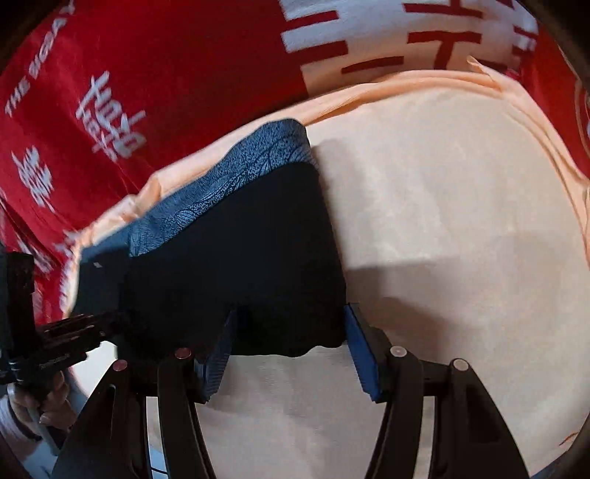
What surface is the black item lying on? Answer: A cream-coloured cloth
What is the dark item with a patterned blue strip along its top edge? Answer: A folded piece of clothing or cloth
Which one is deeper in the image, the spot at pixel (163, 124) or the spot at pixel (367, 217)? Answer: spot at pixel (163, 124)
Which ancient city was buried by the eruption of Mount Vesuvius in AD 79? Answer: The Roman city of Pompeii was buried by that eruption.
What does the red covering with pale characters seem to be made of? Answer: Shiny fabric
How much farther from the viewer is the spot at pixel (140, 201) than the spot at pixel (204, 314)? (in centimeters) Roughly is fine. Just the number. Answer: 18
